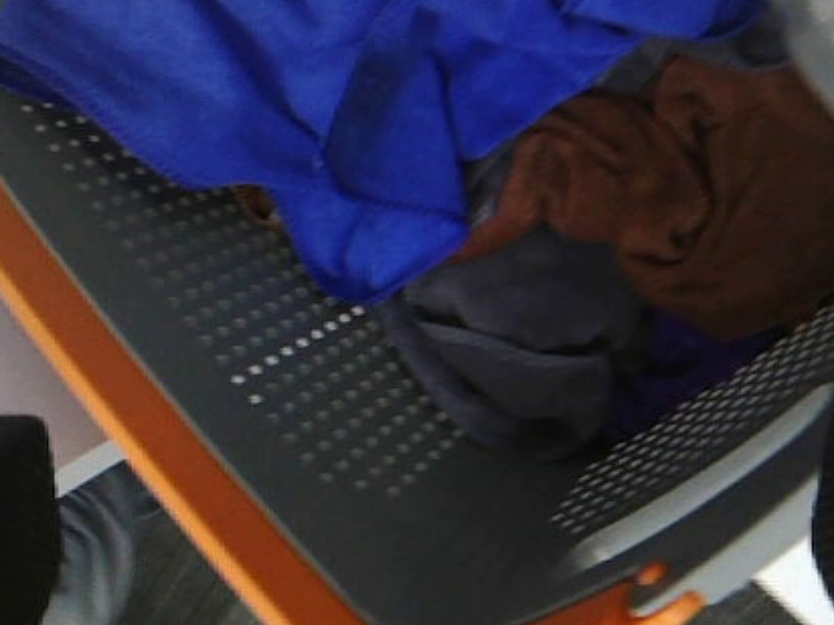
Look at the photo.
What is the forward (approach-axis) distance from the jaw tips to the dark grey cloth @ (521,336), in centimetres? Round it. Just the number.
26
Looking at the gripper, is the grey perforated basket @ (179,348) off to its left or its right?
left
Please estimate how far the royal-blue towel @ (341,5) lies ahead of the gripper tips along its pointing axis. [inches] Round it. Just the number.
11
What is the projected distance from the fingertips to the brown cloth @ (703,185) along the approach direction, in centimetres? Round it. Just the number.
25
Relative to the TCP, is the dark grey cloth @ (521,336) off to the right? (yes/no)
Yes
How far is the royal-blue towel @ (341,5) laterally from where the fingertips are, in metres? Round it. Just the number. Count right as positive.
-0.03
